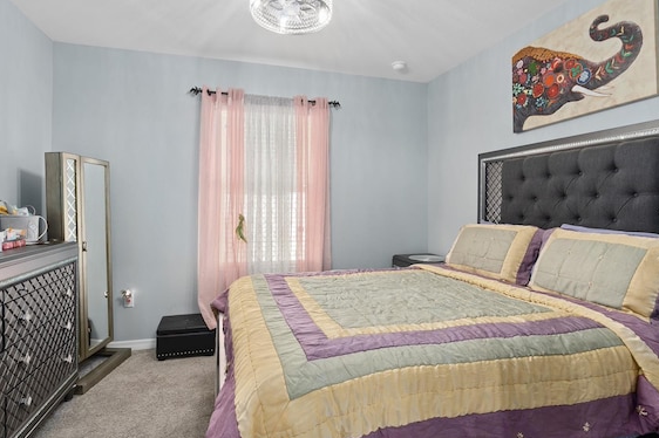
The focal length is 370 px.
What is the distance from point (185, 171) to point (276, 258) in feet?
3.58

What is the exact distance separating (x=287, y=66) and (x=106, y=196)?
6.22 ft

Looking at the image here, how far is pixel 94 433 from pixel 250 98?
2.61 m

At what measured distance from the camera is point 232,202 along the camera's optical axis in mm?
3193

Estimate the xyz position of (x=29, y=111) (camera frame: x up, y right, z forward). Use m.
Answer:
(0.76, -2.11, 2.56)

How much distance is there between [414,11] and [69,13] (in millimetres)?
2308

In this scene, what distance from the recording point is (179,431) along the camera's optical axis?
192 cm

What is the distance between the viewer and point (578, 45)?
2180 mm

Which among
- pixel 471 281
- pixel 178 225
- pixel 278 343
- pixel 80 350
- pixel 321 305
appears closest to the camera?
pixel 278 343

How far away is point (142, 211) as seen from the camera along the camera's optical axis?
10.1ft

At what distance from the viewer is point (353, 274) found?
7.69 ft

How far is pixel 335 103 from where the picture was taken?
3.48 m

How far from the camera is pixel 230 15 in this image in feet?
8.05

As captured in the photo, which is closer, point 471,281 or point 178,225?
point 471,281

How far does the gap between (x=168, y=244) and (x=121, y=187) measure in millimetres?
598

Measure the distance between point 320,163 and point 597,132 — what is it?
6.79ft

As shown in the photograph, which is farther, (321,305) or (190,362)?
(190,362)

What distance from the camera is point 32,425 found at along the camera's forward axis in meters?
1.75

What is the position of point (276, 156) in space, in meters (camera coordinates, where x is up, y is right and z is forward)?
(0.57, -0.48, 3.31)

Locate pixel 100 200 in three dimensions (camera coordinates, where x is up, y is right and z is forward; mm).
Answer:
(140, -1748, 2786)

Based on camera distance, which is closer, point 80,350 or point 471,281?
point 471,281

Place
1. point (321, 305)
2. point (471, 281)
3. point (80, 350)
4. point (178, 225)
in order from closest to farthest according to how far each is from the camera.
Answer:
point (321, 305) → point (471, 281) → point (80, 350) → point (178, 225)

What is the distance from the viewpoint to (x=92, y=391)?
7.68 feet
